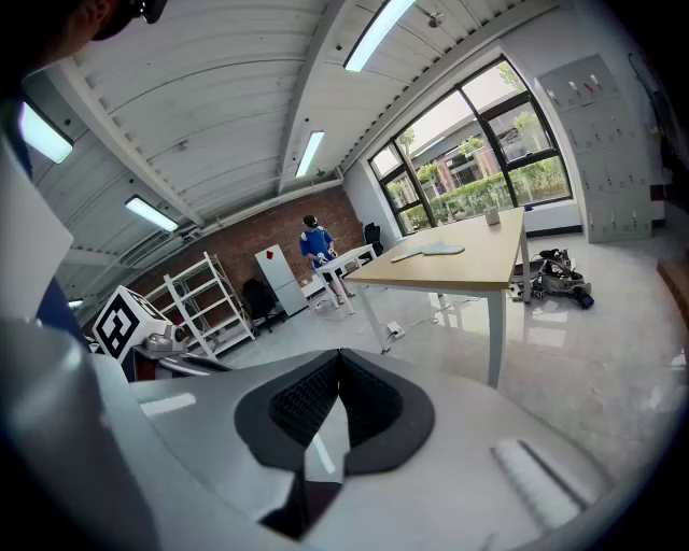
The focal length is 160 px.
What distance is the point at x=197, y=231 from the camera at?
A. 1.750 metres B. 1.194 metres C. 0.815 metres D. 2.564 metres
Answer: D
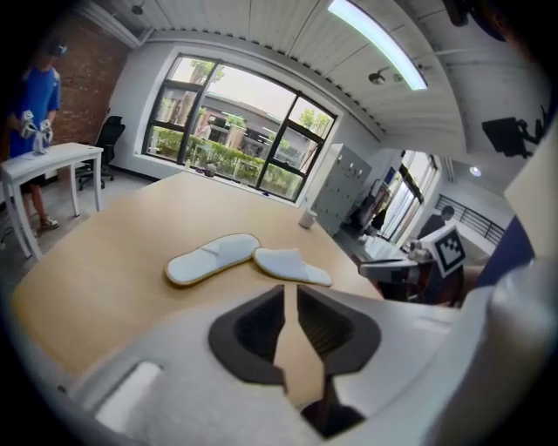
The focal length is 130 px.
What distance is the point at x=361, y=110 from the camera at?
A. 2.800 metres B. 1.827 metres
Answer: B
